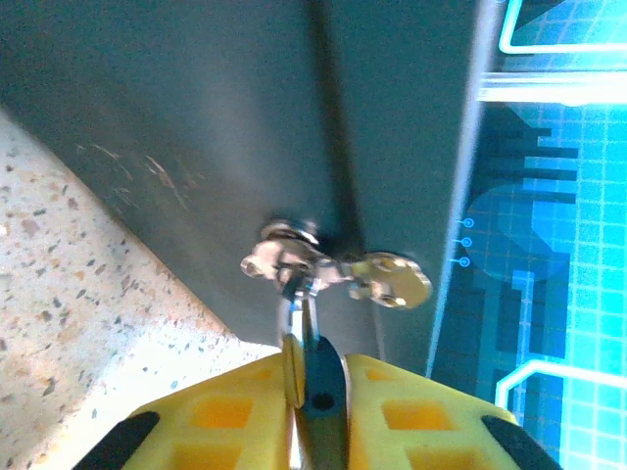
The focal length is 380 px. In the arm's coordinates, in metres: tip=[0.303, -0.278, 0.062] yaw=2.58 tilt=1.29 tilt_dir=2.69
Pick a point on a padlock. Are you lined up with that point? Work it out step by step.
Padlock: pixel (319, 394)
Spot straight below the gripper: (145, 337)
Offset right in the image: about -0.018 m (as if seen from straight overhead; perspective puts the point's pixel right of the landing spot)
Offset up in the image: about 0.012 m (as if seen from straight overhead; perspective puts the point's pixel below the landing spot)
Image right, in the arm's axes = (cos(yaw), sin(yaw)) = (cos(2.58), sin(2.58)) = (-0.846, 0.533)
Image up, in the arm's axes = (-sin(yaw), cos(yaw)) = (-0.533, -0.846)
Move = offset right * image right + offset up * image up = -0.018 * (-0.846, 0.533) + 0.012 * (-0.533, -0.846) = (0.009, -0.020) m
Target = tip + move = (0.303, -0.278) + (0.009, -0.020) = (0.312, -0.298) m
Length of the move = sqrt(0.009^2 + (-0.020)^2) = 0.022 m
Lined up (within 0.02 m)? 0.022 >= 0.02, so no
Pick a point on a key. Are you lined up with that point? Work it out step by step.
Key: pixel (393, 282)
Spot straight below the gripper: (145, 337)
Offset right in the image: about -0.002 m
Offset up in the image: about 0.028 m
Image right, in the arm's axes = (cos(yaw), sin(yaw)) = (cos(2.58), sin(2.58)) = (-0.846, 0.533)
Image up, in the arm's axes = (-sin(yaw), cos(yaw)) = (-0.533, -0.846)
Move = offset right * image right + offset up * image up = -0.002 * (-0.846, 0.533) + 0.028 * (-0.533, -0.846) = (-0.013, -0.025) m
Target = tip + move = (0.303, -0.278) + (-0.013, -0.025) = (0.290, -0.303) m
Length of the move = sqrt((-0.013)^2 + (-0.025)^2) = 0.028 m
Lined up (within 0.02 m)? 0.028 >= 0.02, so no
